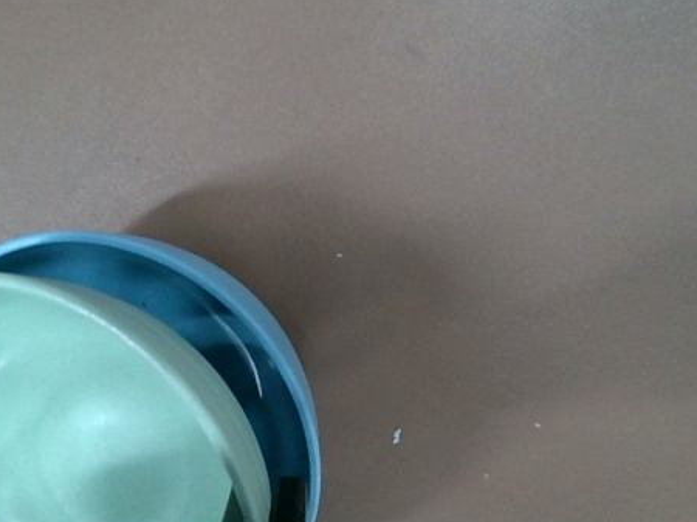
how far is the blue bowl at x=251, y=366 from the green bowl at x=13, y=459 in real life
Report lengths in millimetres. 75
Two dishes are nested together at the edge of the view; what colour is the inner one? Pale green
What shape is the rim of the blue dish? Its rim is curved, like part of a circle.
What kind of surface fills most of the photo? A plain brownish surface
Need depth of the blue bowl at x=251, y=366 from the camera. Report lengths in millimetres. 182
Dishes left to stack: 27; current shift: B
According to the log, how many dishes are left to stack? 27 dishes
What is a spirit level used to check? It checks whether a surface is level or plumb.
